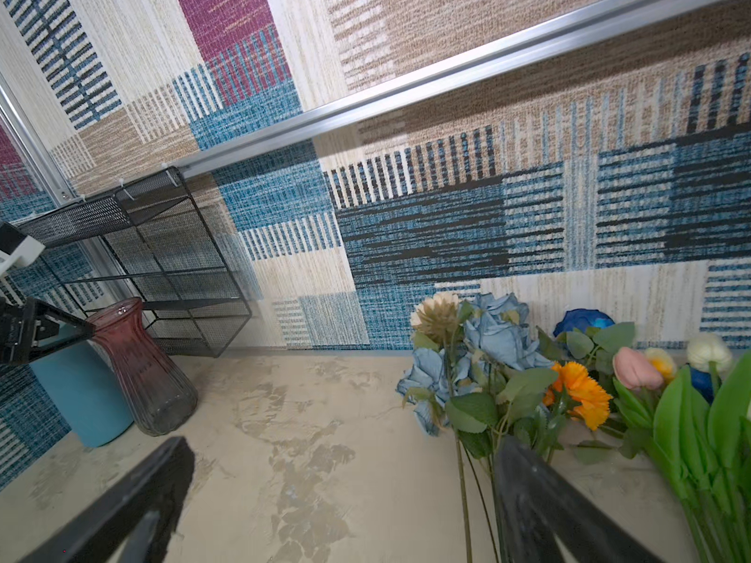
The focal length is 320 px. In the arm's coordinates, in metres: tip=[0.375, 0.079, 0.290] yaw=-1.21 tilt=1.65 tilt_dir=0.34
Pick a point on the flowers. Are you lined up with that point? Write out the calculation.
Flowers: pixel (532, 380)
Spot straight below the gripper: below the image
Offset right in the image: about 0.141 m
Offset up in the image: about 0.184 m
Image right, in the arm's axes = (cos(yaw), sin(yaw)) = (cos(-1.21), sin(-1.21)) = (0.353, -0.936)
Image up, in the arm's axes = (-sin(yaw), cos(yaw)) = (0.936, 0.353)
Move = offset right * image right + offset up * image up = 0.141 * (0.353, -0.936) + 0.184 * (0.936, 0.353) = (0.222, -0.067) m
Goal = tip + move = (0.375, 0.079) + (0.222, -0.067) = (0.597, 0.012) m
Distance to move = sqrt(0.222^2 + (-0.067)^2) = 0.232 m
Lined up (within 0.02 m)? 0.232 >= 0.02, so no
